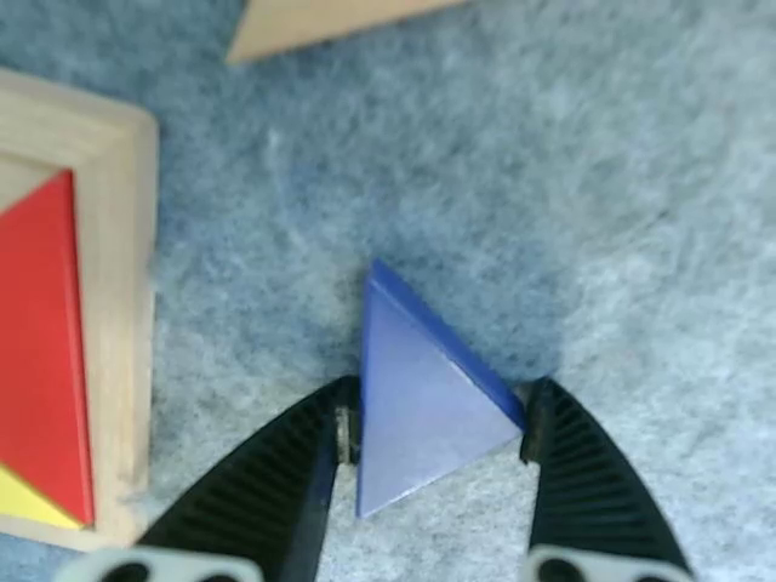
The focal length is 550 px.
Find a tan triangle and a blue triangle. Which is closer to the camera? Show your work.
Tan triangle: at (315, 18), depth ≈ 7.2 cm
Blue triangle: at (423, 394), depth ≈ 10.6 cm
Depths: 7.2 < 10.6
Answer: tan triangle
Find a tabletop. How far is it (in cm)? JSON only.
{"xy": [608, 182], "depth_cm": 8.9}
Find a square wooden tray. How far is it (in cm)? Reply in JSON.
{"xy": [115, 157], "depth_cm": 8.6}
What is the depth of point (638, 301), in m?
0.101
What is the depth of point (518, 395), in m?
0.113
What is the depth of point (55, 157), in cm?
8.7
